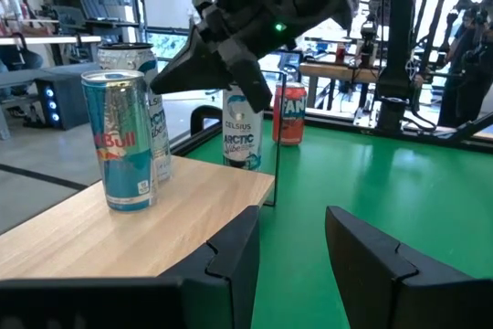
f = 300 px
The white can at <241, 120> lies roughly 0.315 m from the fingertips.
